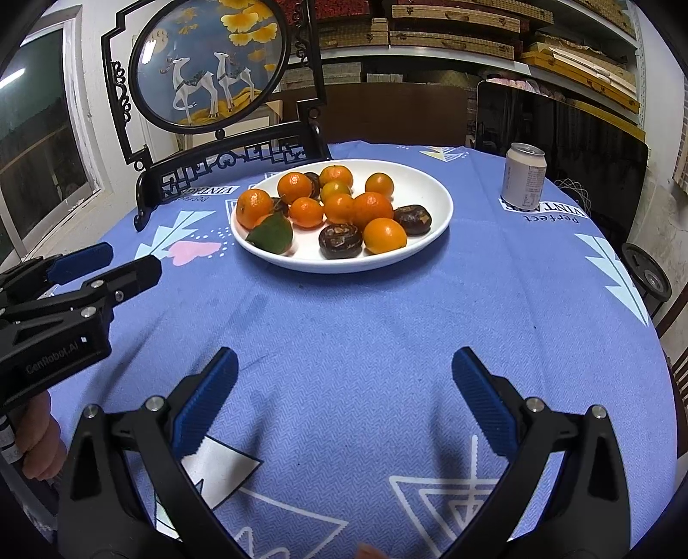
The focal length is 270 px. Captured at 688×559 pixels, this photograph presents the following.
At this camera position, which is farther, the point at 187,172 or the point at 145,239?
the point at 187,172

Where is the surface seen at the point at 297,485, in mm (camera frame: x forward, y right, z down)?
(112, -26, 121)

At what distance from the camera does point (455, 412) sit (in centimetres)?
13.8

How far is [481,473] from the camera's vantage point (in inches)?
4.08

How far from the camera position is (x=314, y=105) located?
412 mm

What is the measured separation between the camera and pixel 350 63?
88.7 centimetres

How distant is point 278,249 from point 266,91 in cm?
32.8

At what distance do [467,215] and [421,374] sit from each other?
0.230 meters

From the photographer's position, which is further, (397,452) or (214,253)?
(214,253)

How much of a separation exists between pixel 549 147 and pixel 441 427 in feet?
3.669

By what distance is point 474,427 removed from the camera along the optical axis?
0.417 ft

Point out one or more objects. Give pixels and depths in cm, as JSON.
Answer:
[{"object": "black-framed round deer screen", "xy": [211, 64], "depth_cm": 30.6}, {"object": "white plate", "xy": [434, 201], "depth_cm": 29.7}, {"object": "green leaf", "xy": [271, 234], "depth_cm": 23.3}, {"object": "blue patterned cloth", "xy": [366, 310], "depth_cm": 20.9}]

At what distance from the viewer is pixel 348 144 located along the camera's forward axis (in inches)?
22.22

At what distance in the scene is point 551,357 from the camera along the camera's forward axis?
0.488 ft

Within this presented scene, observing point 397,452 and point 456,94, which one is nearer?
point 397,452

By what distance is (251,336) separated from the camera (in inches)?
7.73

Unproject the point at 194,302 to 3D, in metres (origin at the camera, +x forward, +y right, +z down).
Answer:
(0.227, -0.147, 0.029)

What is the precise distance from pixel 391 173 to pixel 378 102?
81.8cm
